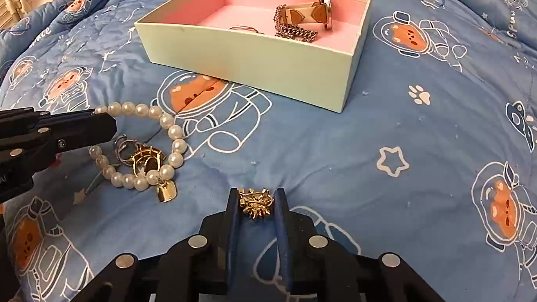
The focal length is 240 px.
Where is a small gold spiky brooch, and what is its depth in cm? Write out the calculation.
Location: (255, 203)
Endpoints: (255, 191), (255, 219)
Size in pixels = 219 - 191 = 28 px
Physical size ≈ 1.4 cm
Depth = focal length · physical size / size in pixels = 240 · 1.4 / 28 = 12.0 cm
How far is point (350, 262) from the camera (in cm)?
6.6
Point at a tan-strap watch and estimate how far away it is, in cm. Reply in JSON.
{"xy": [309, 13], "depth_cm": 20.6}
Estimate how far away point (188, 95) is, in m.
0.188
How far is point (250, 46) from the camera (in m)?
0.154
